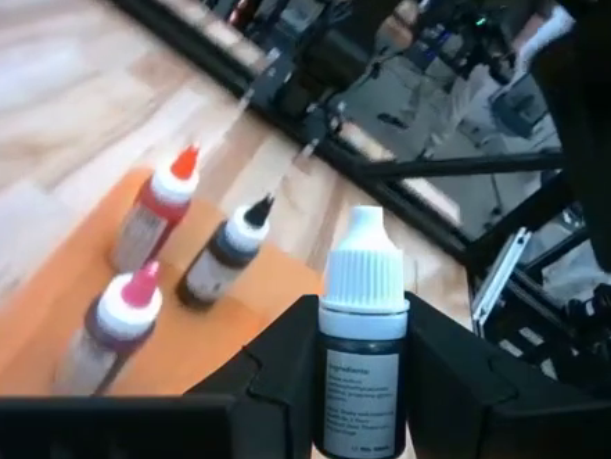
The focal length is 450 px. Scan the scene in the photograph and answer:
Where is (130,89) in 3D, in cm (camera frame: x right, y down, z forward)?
(-19.2, -15.4, 50.2)

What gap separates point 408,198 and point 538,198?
7.29 inches

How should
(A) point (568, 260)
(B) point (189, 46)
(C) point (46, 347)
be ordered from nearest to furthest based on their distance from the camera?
(C) point (46, 347), (B) point (189, 46), (A) point (568, 260)

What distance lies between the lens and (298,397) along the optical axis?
0.069 meters

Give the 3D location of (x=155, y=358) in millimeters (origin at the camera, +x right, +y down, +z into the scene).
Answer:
(-105, 91, 317)

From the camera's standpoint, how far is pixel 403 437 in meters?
0.089

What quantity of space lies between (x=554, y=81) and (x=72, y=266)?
313 mm

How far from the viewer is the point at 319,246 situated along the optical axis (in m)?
0.516

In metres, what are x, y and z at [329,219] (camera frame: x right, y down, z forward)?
(0.030, -0.012, 0.565)

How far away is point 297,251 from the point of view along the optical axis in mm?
485

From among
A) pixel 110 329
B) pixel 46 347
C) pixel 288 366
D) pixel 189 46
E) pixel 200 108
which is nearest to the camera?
pixel 288 366

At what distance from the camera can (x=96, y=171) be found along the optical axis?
39.8cm

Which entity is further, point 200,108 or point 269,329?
point 200,108

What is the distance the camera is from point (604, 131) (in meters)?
0.123

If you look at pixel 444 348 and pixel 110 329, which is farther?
pixel 110 329

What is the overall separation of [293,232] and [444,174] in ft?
0.848

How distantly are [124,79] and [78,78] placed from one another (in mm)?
54

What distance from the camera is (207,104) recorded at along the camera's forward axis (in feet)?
1.877

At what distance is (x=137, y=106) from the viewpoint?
1.614ft

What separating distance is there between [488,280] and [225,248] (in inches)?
18.16

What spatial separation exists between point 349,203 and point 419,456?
54.6 centimetres

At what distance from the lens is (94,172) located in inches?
15.57

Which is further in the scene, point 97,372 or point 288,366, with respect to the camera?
point 97,372
